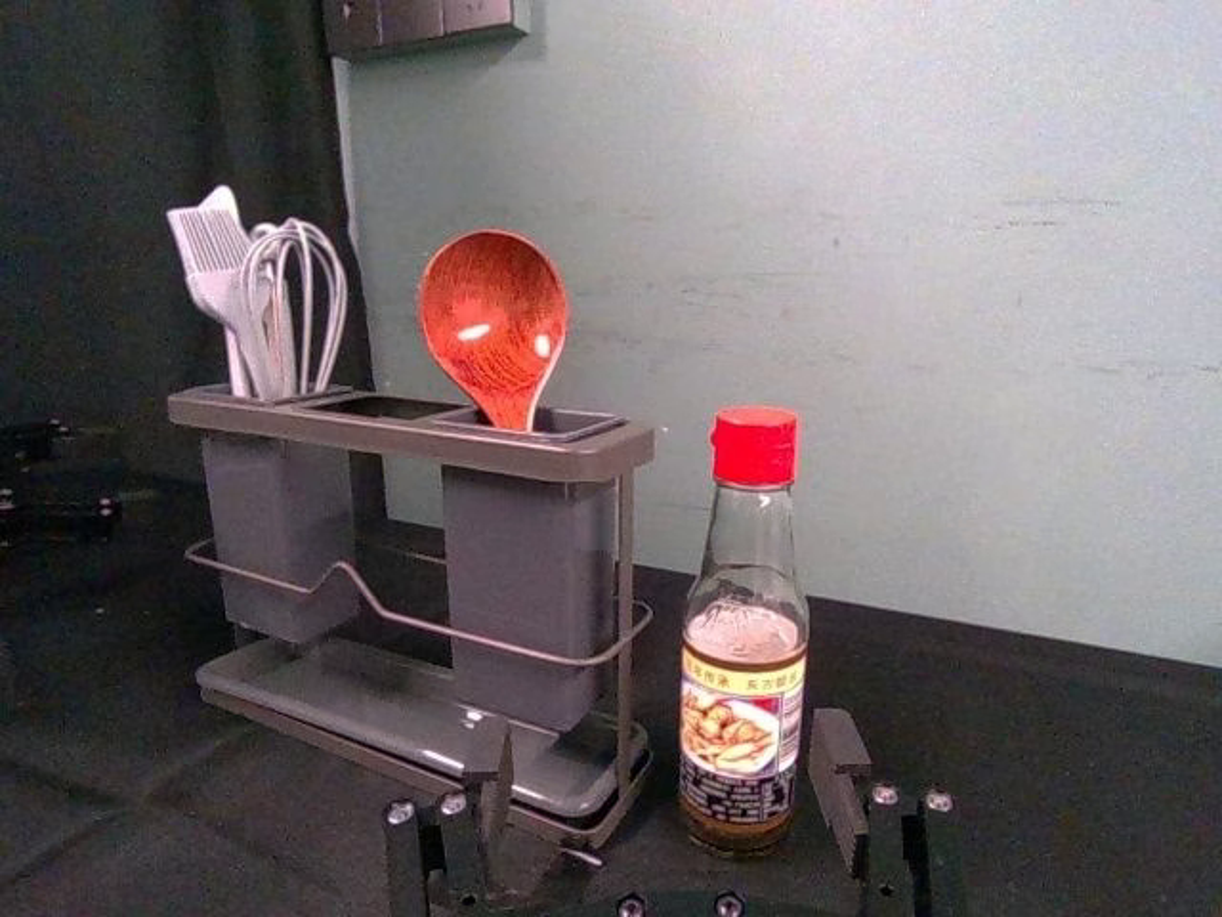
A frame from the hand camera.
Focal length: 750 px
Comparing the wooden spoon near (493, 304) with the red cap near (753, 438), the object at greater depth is the wooden spoon.
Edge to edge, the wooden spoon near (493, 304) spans 2.4 in.
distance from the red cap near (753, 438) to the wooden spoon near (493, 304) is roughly 5.3 in
